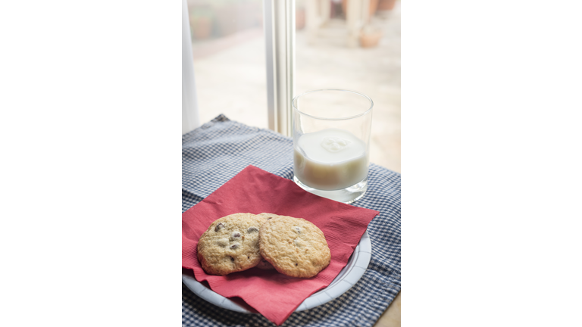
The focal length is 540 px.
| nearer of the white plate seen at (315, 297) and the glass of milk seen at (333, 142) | the white plate |
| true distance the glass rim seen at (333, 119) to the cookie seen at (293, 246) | 143 mm |
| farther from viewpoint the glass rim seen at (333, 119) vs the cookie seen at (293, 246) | the glass rim |
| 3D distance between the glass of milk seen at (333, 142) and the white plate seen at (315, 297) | 184 mm |
